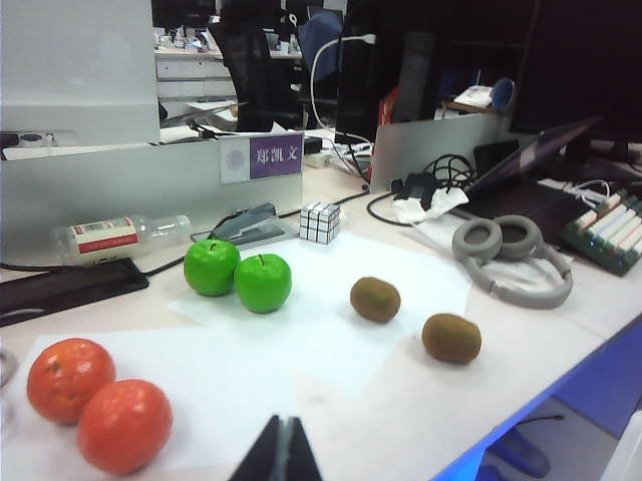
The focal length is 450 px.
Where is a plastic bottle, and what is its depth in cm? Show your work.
Location: (121, 237)
Edges: (119, 218), (125, 256)
Apparent size = √((125 - 119)² + (256 - 218)²) = 38 px
Actual size ≈ 6.1 cm
Distance = focal length · actual size / apparent size = 450 · 6.1 / 38 = 72.2 cm
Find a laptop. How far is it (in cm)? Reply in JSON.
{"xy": [503, 192], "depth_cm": 112.7}
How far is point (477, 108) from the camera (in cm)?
136.1
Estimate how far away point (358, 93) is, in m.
1.198
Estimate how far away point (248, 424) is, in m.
0.460
